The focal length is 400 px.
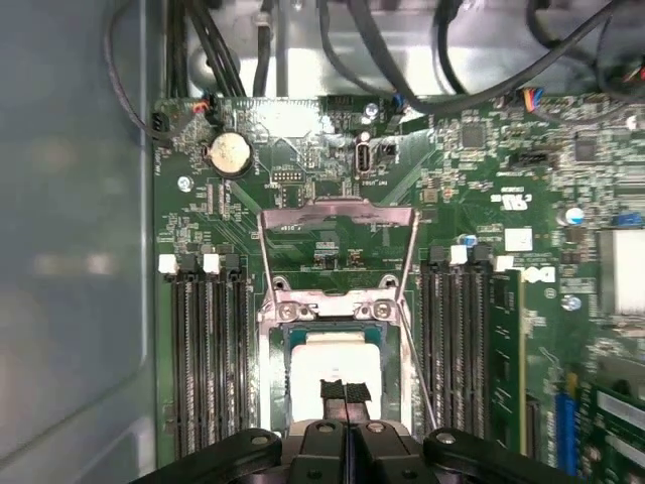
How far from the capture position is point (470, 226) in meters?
0.205

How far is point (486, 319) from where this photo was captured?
0.653 ft

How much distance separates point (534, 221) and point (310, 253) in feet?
0.385

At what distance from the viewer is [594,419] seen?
0.179 m

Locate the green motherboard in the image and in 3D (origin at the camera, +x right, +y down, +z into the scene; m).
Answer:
(484,192), at (0.084, -0.028, 0.206)

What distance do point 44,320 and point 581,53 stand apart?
26.3cm

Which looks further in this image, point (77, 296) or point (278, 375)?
point (278, 375)

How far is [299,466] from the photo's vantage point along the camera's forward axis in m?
0.092

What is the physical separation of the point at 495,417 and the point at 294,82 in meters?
0.204

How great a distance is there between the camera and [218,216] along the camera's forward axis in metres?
0.205

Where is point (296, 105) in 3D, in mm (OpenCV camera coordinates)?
(-13, -73, 206)

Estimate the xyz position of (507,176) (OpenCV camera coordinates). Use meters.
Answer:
(0.096, -0.036, 0.206)

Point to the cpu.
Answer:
(313, 374)

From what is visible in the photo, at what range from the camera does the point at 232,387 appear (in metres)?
0.202

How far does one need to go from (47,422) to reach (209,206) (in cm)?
11.4

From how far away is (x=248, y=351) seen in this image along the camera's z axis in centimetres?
20.2

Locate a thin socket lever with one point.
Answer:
(412, 348)

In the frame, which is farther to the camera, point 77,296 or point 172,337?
point 172,337

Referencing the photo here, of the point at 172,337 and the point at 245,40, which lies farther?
the point at 245,40

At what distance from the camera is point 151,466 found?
0.660ft
